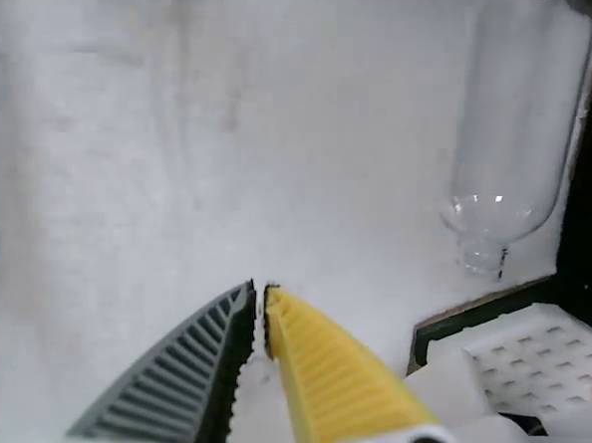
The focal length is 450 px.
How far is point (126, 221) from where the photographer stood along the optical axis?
0.694ft

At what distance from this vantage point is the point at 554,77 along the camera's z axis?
0.180 m

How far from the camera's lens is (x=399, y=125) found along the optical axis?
0.187m

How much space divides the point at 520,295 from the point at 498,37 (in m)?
0.109

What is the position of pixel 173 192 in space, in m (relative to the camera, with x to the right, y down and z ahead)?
(-0.056, -0.013, 0.206)

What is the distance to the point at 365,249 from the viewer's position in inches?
7.91

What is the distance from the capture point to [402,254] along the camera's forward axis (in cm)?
19.9

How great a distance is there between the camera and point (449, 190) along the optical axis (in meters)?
0.191

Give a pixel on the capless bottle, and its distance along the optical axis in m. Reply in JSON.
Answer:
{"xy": [513, 128], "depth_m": 0.186}

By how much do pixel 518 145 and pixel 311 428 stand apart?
0.498ft

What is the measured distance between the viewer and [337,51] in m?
0.185

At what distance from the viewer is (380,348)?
20.9 centimetres

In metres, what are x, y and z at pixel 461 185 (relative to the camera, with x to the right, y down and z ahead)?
(0.069, -0.015, 0.190)

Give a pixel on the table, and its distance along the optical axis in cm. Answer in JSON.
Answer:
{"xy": [269, 138], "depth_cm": 19.6}

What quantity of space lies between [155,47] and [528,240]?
0.182 metres

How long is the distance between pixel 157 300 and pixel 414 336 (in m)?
0.123
